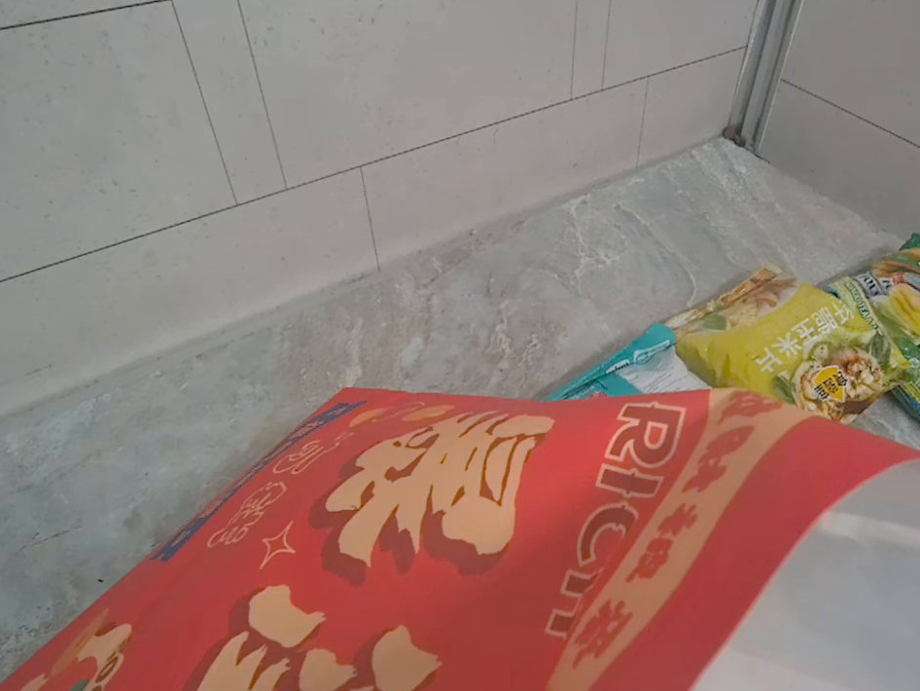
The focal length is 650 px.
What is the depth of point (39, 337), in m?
0.429
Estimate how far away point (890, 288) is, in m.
0.525
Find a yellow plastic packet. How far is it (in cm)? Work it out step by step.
Pixel: (774, 339)
Edges: (699, 306), (886, 390)
Span in the image = sqrt((886 - 699)**2 + (390 - 306)**2) = 205 px
Real span ~ 14.6 cm
Depth = focal length * real span / span in the image = 650 * 14.6 / 205 = 46.3 cm
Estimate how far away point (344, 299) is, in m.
0.499
